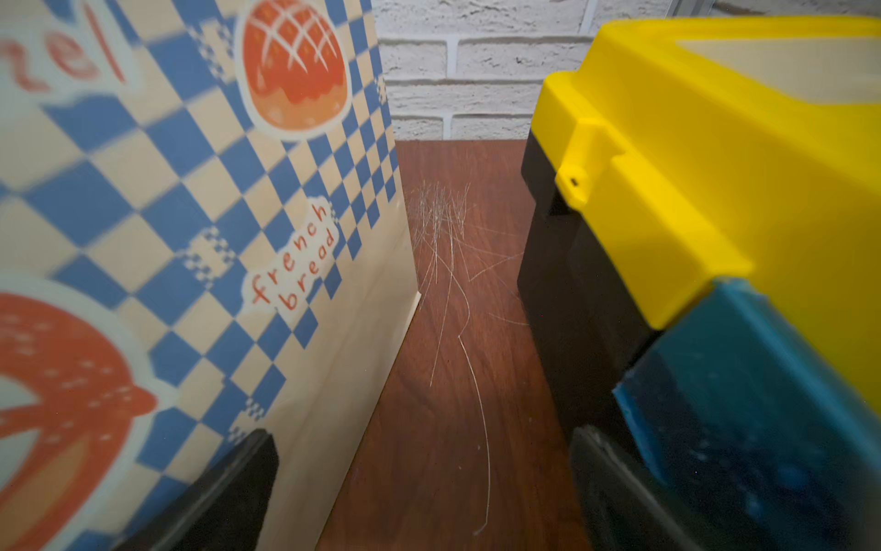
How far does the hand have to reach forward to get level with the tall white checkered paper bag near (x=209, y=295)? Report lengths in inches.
0.3 inches
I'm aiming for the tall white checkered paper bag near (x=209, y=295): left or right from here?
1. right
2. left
2.
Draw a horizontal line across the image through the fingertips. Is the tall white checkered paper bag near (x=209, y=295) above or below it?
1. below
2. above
2.
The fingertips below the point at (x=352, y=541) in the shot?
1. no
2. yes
1.
